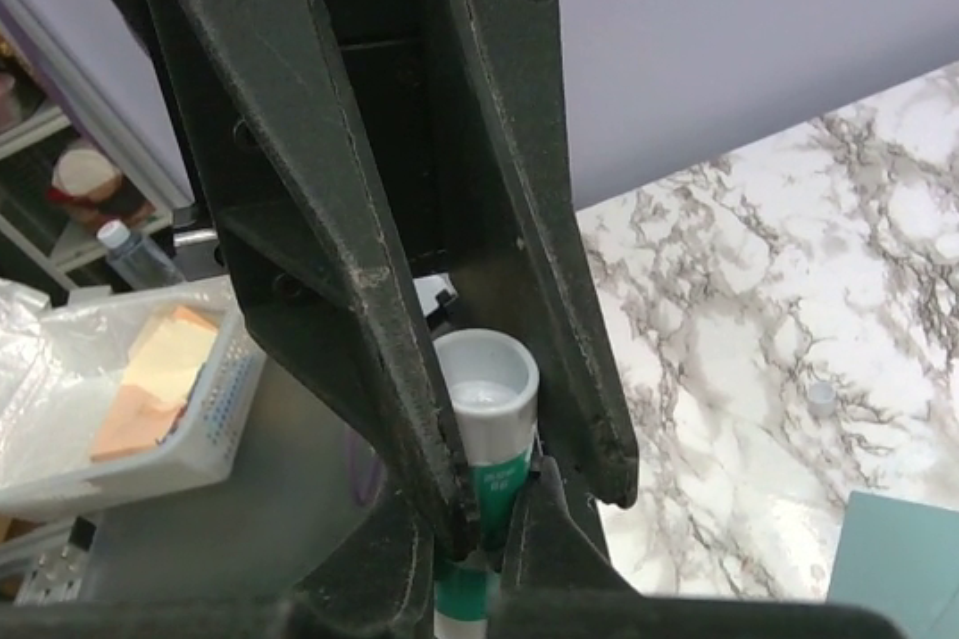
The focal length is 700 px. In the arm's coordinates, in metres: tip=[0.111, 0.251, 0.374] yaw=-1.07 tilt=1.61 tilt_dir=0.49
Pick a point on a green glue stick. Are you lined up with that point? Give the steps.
Green glue stick: pixel (492, 372)
Spot straight below the gripper: (485, 467)
Gap right in the picture: about 0.017 m
Gap up in the picture: about -0.013 m (as if seen from straight overhead; perspective puts the point's pixel above the landing spot)
Picture right, in the arm's axes = (cos(yaw), sin(yaw)) = (cos(-1.07), sin(-1.07)) = (0.480, -0.877)
Picture up, in the arm's axes = (-sin(yaw), cos(yaw)) = (0.877, 0.480)
Move = gap right * picture right + gap up * picture up = 0.017 * (0.480, -0.877) + (-0.013) * (0.877, 0.480) = (-0.003, -0.021) m
New position = tip + move = (0.111, 0.251) + (-0.003, -0.021) = (0.108, 0.230) m
Distance to move = sqrt((-0.003)^2 + (-0.021)^2) = 0.021 m
Lined up (within 0.02 m)? 0.021 >= 0.02, so no
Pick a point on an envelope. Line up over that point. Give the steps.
Envelope: pixel (950, 575)
Spot straight below the gripper: (485, 467)
Gap right in the picture: about 0.164 m
Gap up in the picture: about 0.113 m (as if seen from straight overhead; perspective puts the point's pixel below the landing spot)
Picture right, in the arm's axes = (cos(yaw), sin(yaw)) = (cos(-1.07), sin(-1.07)) = (0.480, -0.877)
Picture up, in the arm's axes = (-sin(yaw), cos(yaw)) = (0.877, 0.480)
Move = gap right * picture right + gap up * picture up = 0.164 * (0.480, -0.877) + 0.113 * (0.877, 0.480) = (0.178, -0.090) m
New position = tip + move = (0.111, 0.251) + (0.178, -0.090) = (0.289, 0.161) m
Distance to move = sqrt(0.178^2 + (-0.090)^2) = 0.199 m
Lined up already (within 0.02 m)? 0.199 >= 0.02, so no
